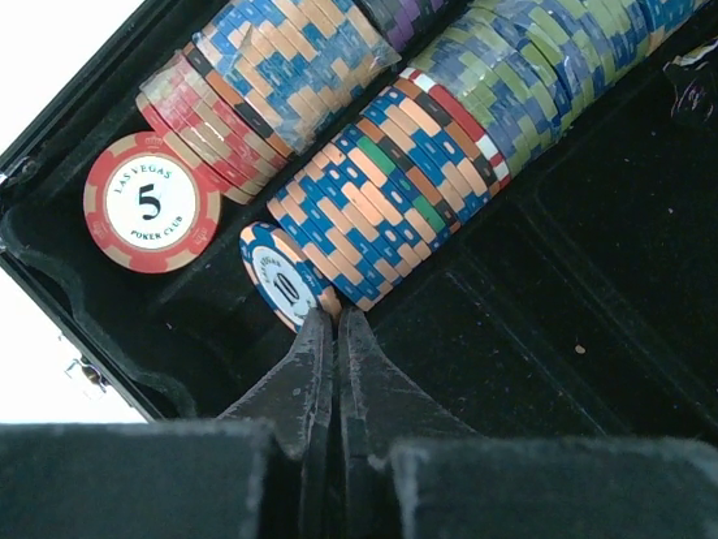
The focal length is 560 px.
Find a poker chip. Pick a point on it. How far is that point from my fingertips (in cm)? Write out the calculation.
Where the fingertips would meet: pixel (336, 316), depth ~ 14.9 cm
Poker chip: pixel (152, 206), depth ~ 15.8 cm
Forward = object depth - fingertip depth = 15.8 - 14.9 = 0.9 cm
Right of the fingertips ~ -5.2 cm
Down from the fingertips ~ -3.0 cm
Distance = sqrt(forward**2 + right**2 + down**2) = sqrt(0.9**2 + (-5.2)**2 + (-3.0)**2) = 6.1 cm
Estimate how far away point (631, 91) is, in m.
0.144
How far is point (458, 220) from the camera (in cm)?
14.0
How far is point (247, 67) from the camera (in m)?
0.129
